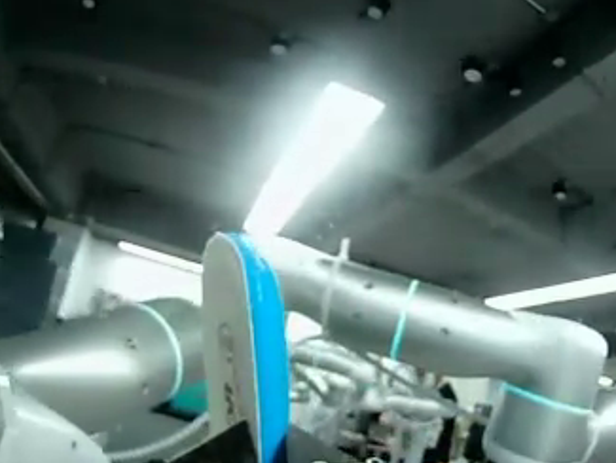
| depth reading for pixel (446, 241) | 11.8 feet. |
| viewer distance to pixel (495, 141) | 6.7 feet. |
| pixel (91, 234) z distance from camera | 14.7 feet. |
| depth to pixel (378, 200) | 10.5 feet. |
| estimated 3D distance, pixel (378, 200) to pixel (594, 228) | 6.3 feet. |
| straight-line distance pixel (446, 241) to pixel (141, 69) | 9.6 feet. |
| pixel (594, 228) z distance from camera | 9.1 feet. |
